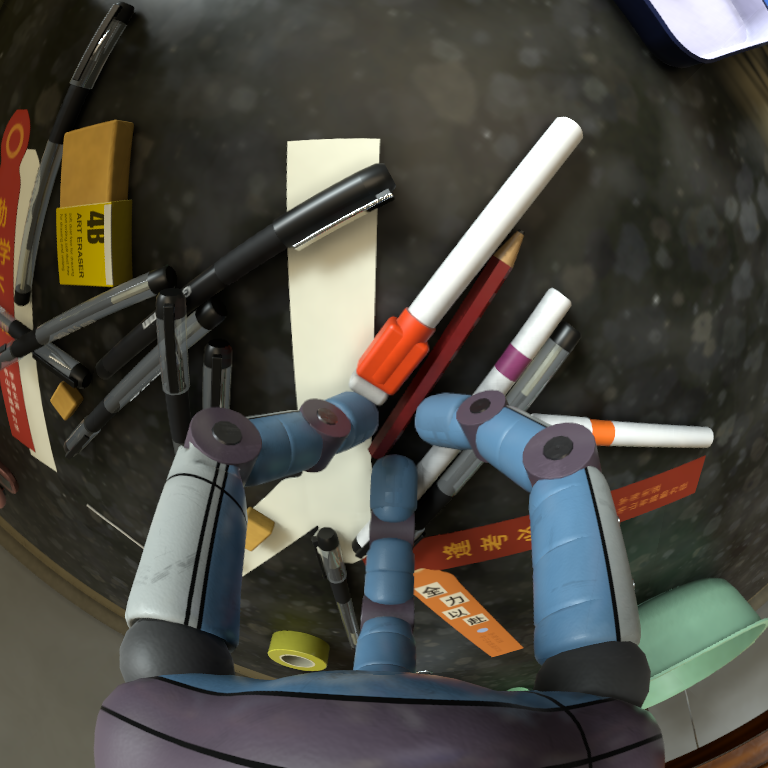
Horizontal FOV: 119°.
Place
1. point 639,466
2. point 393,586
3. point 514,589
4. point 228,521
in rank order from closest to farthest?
point 228,521
point 393,586
point 639,466
point 514,589

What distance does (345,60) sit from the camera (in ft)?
0.277

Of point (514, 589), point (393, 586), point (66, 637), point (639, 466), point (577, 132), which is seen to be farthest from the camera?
point (66, 637)

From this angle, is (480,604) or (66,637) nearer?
(480,604)

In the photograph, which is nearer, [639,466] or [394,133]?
[394,133]

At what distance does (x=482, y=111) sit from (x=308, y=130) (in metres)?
0.055

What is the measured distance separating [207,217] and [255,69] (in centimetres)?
5.5

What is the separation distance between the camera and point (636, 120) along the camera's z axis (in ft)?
0.276

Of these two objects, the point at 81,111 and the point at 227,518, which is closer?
the point at 227,518

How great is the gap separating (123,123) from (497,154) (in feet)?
0.427

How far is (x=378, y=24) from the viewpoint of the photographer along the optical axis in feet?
0.255

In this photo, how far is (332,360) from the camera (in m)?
0.131

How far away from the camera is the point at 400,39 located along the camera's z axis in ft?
0.263

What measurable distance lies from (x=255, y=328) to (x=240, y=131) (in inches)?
2.78

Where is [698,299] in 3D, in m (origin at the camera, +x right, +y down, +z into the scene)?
(0.130, -0.035, 0.111)

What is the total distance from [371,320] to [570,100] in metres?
0.104

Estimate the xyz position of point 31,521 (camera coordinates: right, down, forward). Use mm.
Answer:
(-335, 131, 220)

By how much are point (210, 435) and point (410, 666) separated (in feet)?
0.286

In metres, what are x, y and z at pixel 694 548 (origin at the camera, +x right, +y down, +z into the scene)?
(0.228, 0.121, 0.184)

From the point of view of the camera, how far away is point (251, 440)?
0.081m

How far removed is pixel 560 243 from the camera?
10.8 centimetres

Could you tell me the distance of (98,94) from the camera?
8.3 cm

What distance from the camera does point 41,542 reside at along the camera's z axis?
0.774 feet
